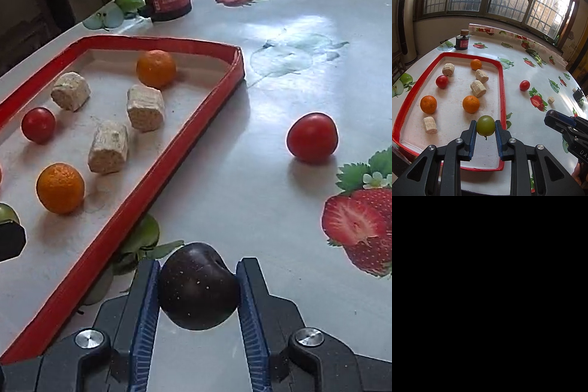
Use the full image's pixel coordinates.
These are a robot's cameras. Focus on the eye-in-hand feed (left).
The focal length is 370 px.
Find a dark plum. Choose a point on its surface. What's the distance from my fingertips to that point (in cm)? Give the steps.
Where the fingertips would meet: at (198, 275), depth ≈ 12.9 cm
Dark plum: at (198, 287), depth ≈ 10.6 cm
Ahead = object depth - fingertip depth = 10.6 - 12.9 = -2.3 cm
Right of the fingertips ≈ 0.0 cm
Down from the fingertips ≈ -0.3 cm
Straight-line distance = √(ahead² + right² + down²) = √((-2.3)² + 0.0² + (-0.3)²) = 2.3 cm
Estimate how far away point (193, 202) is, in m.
0.24
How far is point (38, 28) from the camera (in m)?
1.47
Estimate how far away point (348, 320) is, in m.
0.17
